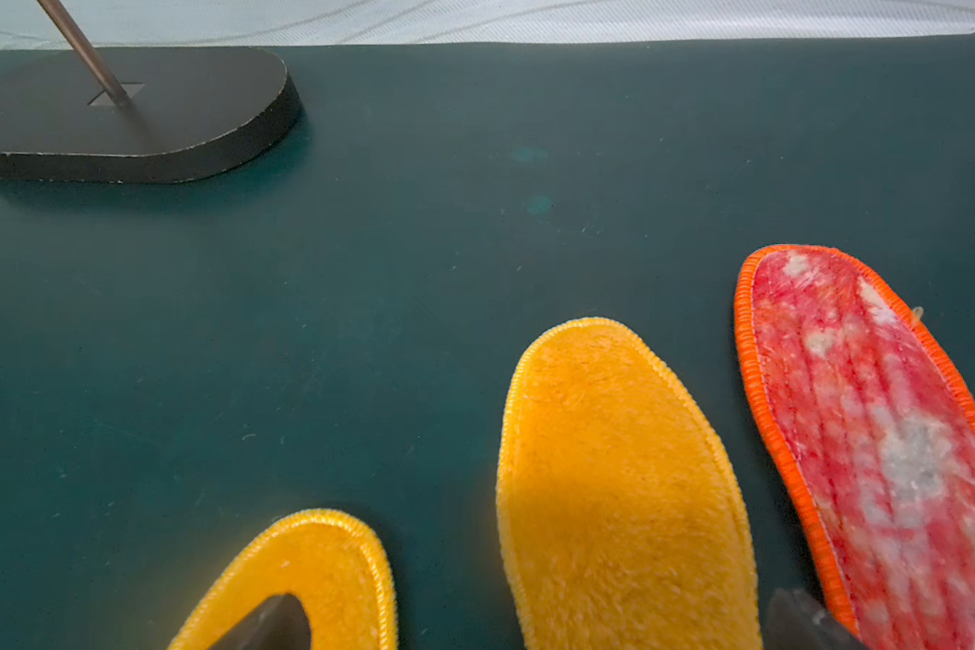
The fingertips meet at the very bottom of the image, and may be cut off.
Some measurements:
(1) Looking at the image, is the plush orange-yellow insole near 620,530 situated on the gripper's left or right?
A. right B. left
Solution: A
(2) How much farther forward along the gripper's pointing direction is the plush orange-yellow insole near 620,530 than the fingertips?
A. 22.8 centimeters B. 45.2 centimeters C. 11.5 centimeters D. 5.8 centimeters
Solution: D
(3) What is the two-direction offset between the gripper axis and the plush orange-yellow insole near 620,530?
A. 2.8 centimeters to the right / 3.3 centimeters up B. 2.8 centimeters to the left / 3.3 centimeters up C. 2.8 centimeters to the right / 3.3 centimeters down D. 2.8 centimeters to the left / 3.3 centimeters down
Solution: C
